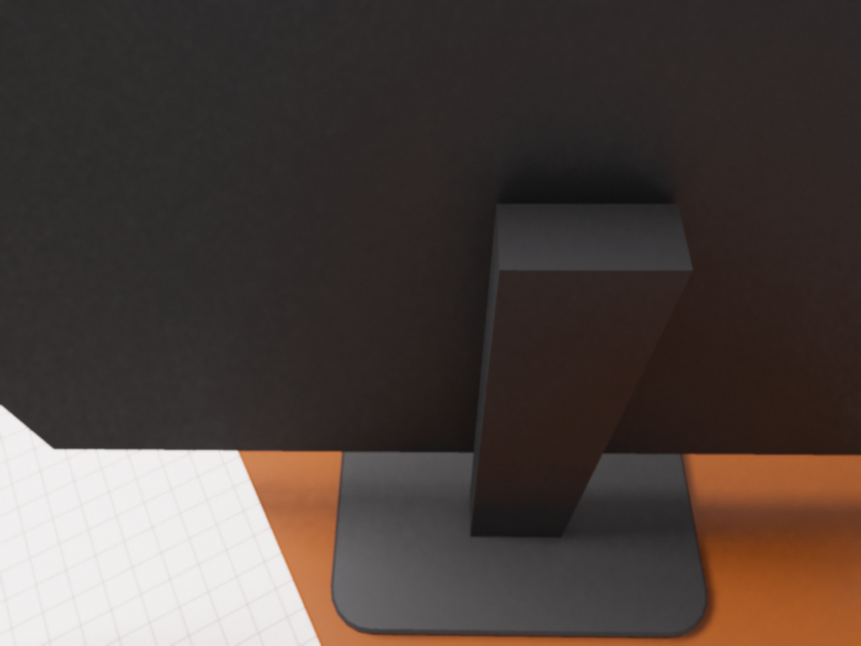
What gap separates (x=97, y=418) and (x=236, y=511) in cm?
90.9

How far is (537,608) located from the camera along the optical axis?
410 millimetres

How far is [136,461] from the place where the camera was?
1262mm

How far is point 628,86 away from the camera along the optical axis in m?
0.182

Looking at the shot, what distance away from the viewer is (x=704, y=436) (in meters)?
0.366

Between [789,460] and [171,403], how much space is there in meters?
0.382

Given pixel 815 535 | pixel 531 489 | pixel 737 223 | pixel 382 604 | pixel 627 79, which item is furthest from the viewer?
pixel 815 535

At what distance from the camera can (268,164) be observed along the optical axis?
207mm

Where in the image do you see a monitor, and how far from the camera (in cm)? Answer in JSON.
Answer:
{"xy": [420, 214], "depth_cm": 22.5}

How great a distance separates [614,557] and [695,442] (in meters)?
0.097

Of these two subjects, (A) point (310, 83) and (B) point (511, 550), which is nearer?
(A) point (310, 83)

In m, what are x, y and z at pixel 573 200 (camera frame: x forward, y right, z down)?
(0.218, 0.044, -0.037)

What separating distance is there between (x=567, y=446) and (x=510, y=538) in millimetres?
142

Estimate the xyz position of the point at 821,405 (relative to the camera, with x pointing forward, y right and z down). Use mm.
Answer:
(335, 183, 39)

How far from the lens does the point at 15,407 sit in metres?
0.349

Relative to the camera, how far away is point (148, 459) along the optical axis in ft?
4.145

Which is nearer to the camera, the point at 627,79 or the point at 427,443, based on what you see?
the point at 627,79

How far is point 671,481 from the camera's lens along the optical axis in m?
0.449
